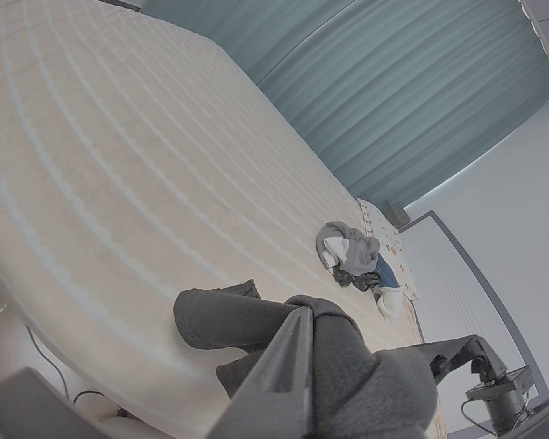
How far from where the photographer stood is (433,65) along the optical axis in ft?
3.425

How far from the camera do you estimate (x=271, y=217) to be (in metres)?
0.552

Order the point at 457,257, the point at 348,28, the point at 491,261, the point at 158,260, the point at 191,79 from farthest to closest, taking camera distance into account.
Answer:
1. the point at 348,28
2. the point at 457,257
3. the point at 491,261
4. the point at 191,79
5. the point at 158,260

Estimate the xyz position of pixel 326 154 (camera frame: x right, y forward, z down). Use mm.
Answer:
(437, 1682, -561)

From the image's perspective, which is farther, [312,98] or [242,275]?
[312,98]

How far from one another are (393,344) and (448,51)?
203.6 cm

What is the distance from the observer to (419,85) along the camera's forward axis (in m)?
1.169

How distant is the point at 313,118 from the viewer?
61.39 inches

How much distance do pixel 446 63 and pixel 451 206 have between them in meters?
1.183

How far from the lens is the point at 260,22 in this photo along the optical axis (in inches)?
49.74

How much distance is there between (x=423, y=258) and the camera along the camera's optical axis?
1.129 m

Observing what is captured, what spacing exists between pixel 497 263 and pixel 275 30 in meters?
2.202

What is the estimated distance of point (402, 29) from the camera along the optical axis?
986mm

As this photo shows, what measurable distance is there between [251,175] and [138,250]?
0.382 m

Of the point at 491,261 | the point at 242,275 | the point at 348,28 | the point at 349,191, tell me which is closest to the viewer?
the point at 242,275

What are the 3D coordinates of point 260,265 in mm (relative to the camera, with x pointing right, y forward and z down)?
(-30, 424, 94)

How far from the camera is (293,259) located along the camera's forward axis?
0.512m

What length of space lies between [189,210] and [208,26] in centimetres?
198.1

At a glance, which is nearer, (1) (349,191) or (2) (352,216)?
(2) (352,216)

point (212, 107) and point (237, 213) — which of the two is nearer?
point (237, 213)

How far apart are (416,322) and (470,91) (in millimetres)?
1846

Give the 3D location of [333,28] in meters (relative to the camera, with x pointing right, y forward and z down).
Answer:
(0.385, 1.148, -1.458)

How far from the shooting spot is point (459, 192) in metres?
1.237
